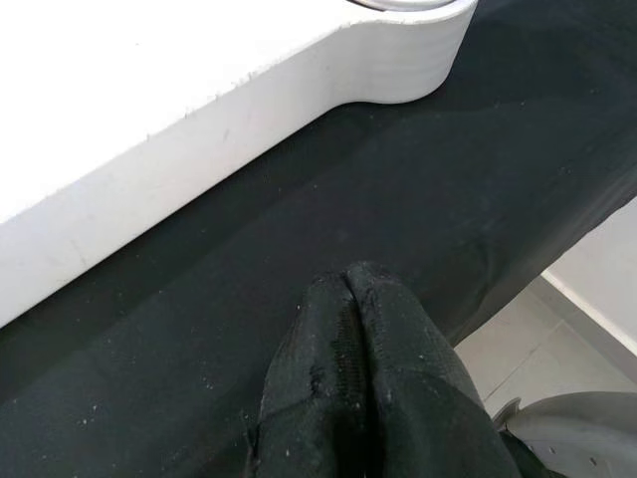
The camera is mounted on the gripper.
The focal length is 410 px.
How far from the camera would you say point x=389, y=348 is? That's 6.4 cm.
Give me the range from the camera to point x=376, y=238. Point x=376, y=238 sits about 14.8 cm away.
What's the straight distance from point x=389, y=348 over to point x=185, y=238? My estimate is 10.6 cm.
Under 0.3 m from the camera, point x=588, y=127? yes
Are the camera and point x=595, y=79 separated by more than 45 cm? no
